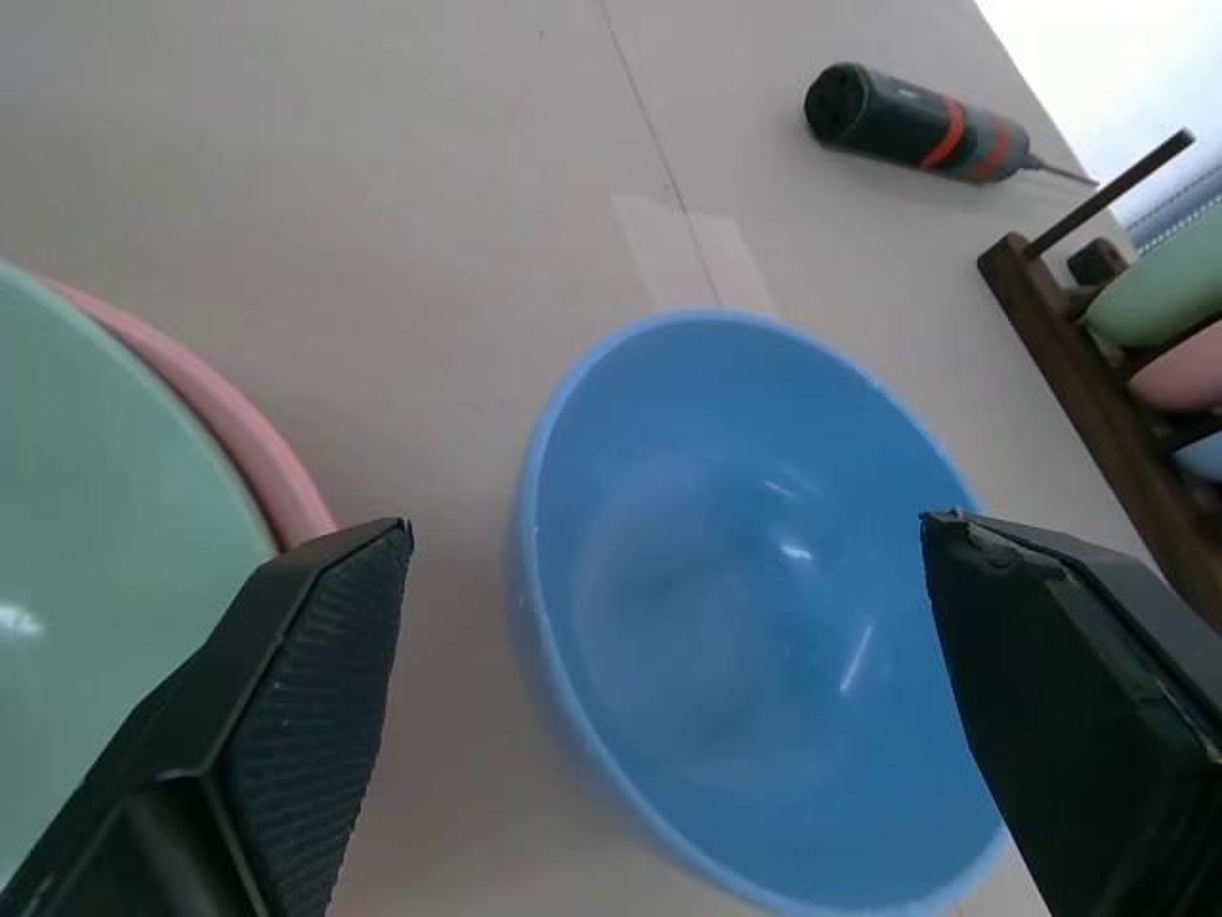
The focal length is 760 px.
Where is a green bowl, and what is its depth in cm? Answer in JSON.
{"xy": [1169, 291], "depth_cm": 32.6}
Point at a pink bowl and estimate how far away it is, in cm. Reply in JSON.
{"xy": [277, 478], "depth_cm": 11.8}
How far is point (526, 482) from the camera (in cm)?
14.1
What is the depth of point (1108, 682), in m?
0.062
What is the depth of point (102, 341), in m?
0.108
